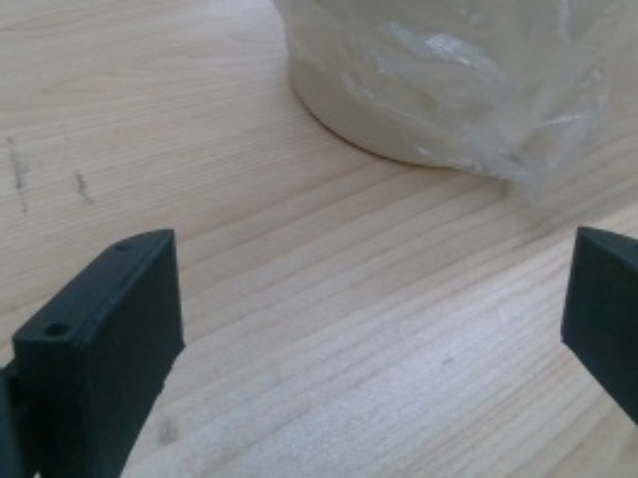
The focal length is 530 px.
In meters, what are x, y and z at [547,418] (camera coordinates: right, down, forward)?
(0.068, 0.054, 0.157)

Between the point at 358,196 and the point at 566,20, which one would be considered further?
the point at 358,196

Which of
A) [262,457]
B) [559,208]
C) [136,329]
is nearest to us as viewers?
[136,329]

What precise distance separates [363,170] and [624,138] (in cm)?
12.3

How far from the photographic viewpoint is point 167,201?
0.20m

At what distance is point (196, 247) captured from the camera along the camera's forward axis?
0.18 m

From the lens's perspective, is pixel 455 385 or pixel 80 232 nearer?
pixel 455 385

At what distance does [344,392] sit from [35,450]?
0.10 m

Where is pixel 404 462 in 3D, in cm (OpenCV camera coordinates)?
(2.4, 6.2, 14.7)

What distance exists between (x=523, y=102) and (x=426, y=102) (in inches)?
1.31

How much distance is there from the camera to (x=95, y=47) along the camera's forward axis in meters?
0.25

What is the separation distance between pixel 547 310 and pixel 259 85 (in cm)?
15.3

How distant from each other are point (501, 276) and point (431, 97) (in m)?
0.07

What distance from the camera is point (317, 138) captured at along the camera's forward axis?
0.22 m

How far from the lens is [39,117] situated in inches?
8.55

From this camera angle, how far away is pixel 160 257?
89 millimetres

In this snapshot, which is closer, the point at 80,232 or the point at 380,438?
the point at 380,438

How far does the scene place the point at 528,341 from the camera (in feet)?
0.56

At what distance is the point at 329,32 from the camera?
167 millimetres

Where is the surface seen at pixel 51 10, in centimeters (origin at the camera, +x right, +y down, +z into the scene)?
(-13.6, -11.6, 26.3)

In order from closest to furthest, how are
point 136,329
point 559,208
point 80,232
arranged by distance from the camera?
point 136,329
point 80,232
point 559,208

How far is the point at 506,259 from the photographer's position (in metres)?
0.19

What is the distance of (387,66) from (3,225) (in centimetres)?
14.4
